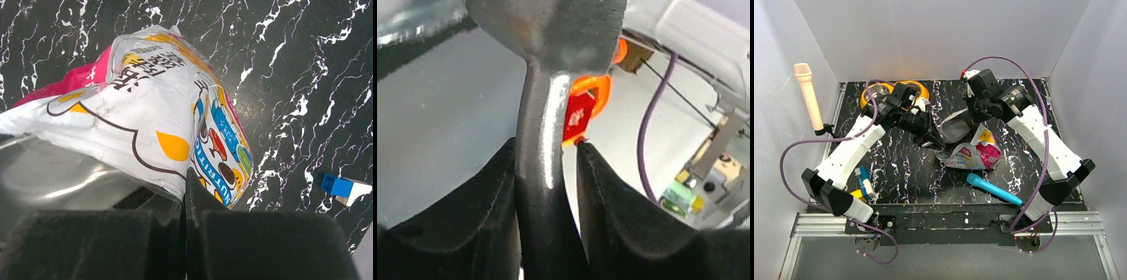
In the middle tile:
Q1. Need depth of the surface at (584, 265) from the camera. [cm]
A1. Approx. 8.5 cm

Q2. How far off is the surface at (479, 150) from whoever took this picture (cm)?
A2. Approx. 79.2 cm

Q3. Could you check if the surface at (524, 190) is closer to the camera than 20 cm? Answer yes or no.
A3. Yes

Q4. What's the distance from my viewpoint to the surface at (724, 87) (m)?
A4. Approx. 0.436 m

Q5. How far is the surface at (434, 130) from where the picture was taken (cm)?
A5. Approx. 63.5 cm

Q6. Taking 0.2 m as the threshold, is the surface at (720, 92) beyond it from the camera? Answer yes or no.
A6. Yes

